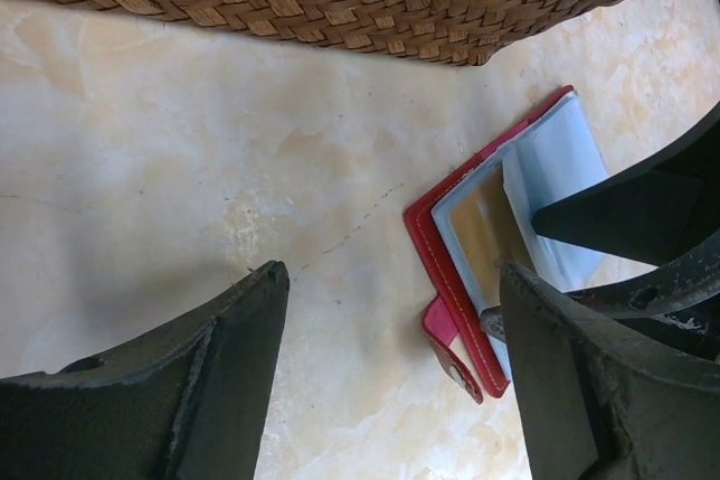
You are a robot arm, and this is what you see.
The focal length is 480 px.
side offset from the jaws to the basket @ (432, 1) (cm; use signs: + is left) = -1.2
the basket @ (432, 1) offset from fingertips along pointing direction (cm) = 6.8
